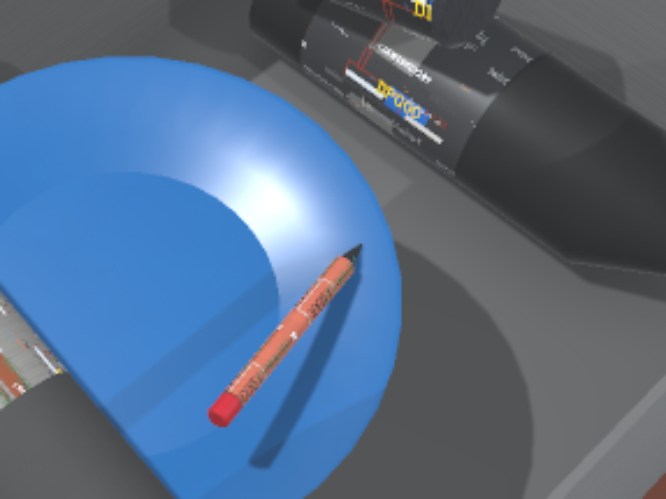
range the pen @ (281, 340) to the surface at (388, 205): 24.9 centimetres.
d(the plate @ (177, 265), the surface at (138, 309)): 3.0 centimetres.
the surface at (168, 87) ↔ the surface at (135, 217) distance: 6.8 centimetres.
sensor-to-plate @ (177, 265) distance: 82.3 centimetres.
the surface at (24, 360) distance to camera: 67.7 centimetres.
